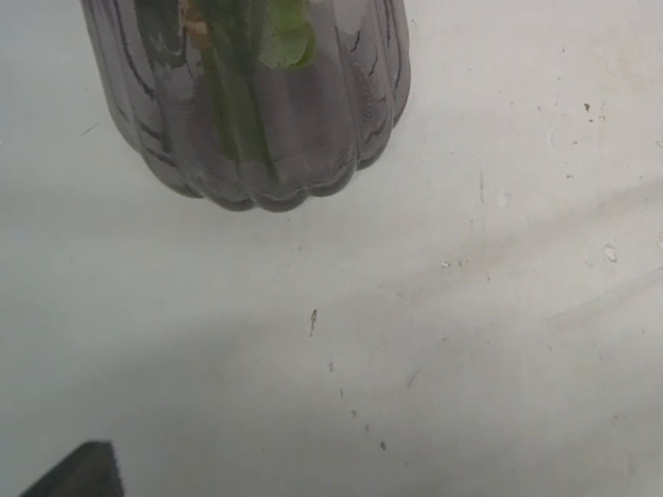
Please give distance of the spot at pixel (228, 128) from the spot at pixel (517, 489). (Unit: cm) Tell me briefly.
Straight line: 11.9cm.
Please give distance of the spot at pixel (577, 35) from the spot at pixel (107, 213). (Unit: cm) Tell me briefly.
Straight line: 19.8cm.
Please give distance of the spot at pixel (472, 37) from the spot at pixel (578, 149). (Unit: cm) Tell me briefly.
Straight line: 7.0cm.
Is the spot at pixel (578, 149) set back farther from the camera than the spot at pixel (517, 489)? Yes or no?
yes
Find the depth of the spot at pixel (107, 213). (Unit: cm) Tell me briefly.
About 21.6cm from the camera.
